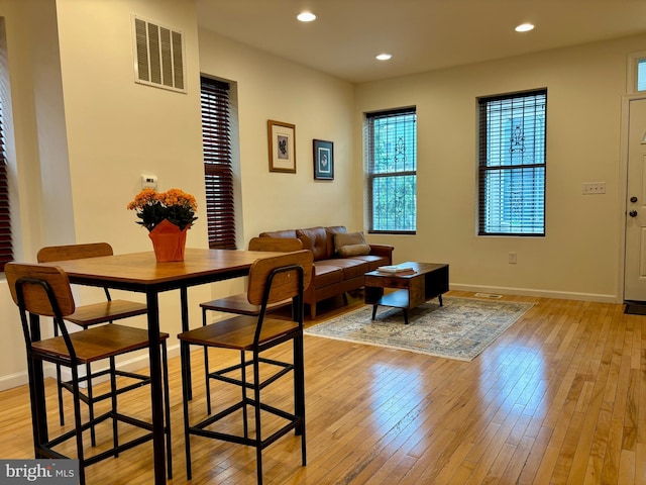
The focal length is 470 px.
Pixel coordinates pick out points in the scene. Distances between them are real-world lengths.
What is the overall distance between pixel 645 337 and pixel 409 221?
10.1 ft

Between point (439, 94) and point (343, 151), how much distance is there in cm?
139

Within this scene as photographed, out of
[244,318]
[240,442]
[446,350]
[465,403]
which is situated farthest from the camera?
[446,350]

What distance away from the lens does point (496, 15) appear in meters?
4.08

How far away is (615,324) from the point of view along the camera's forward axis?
414 cm

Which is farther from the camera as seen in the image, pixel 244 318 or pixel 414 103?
pixel 414 103

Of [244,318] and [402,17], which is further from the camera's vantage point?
[402,17]

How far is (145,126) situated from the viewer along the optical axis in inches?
128

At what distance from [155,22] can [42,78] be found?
85cm

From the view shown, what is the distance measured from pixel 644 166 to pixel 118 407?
202 inches

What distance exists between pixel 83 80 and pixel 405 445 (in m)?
2.76

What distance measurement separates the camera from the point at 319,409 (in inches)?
102

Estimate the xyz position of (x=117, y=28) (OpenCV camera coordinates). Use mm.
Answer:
(-1328, -1380, 3059)

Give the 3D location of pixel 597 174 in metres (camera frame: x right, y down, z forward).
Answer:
(2.89, -0.72, 4.99)

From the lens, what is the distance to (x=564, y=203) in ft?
17.0

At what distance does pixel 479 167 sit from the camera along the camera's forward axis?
18.8 feet

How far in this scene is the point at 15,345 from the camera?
297 centimetres

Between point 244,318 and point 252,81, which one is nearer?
point 244,318

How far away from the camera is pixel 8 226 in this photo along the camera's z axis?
3035mm

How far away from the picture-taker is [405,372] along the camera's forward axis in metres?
3.12

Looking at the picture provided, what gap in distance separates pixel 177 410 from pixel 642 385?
106 inches

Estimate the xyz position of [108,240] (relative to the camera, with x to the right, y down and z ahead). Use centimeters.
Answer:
(-138, -1, 305)

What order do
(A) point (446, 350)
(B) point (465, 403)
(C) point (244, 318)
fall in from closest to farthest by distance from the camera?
1. (C) point (244, 318)
2. (B) point (465, 403)
3. (A) point (446, 350)
